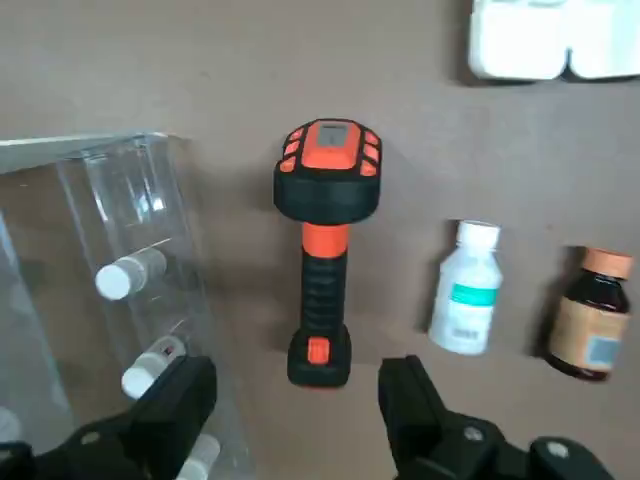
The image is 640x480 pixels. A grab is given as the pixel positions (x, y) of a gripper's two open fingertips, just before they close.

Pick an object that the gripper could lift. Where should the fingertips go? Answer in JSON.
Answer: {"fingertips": [[423, 275], [501, 286]]}

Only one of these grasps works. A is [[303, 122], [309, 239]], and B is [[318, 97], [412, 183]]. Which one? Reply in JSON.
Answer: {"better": "A", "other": "slips"}

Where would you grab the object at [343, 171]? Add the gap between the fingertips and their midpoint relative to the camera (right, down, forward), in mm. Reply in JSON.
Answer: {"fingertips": [[264, 173], [394, 179]], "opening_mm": 86, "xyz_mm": [4, -45, 256]}

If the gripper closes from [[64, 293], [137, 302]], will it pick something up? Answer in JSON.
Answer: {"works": false, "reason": "slips"}

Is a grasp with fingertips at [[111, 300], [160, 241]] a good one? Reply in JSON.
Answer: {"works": true}

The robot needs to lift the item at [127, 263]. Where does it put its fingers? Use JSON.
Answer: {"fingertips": [[119, 245], [152, 297]]}

